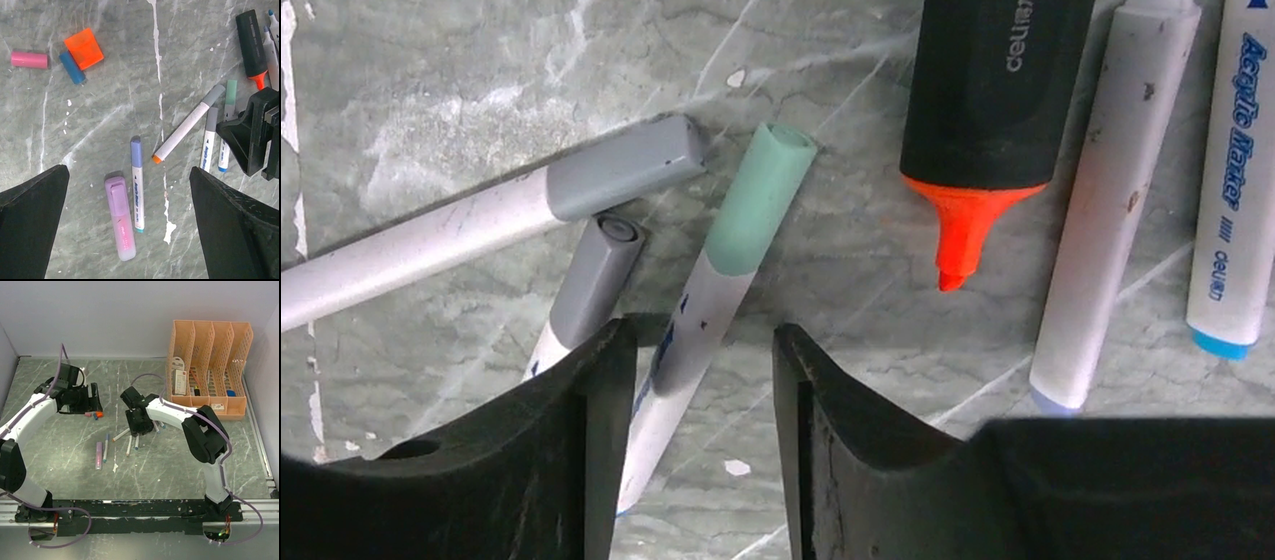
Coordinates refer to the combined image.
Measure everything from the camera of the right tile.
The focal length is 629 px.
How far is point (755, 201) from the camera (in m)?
0.123
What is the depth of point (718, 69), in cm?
11.8
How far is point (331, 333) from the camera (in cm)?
15.7
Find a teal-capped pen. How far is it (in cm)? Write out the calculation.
Location: (689, 337)
Endpoints: (678, 306), (726, 330)
Size in the image = √((726 − 678)² + (330 − 306)²) = 54 px
Real size ≈ 1.2 cm
Distance = focal length × real size ÷ size in the image = 629 × 1.2 ÷ 54 = 14.0 cm
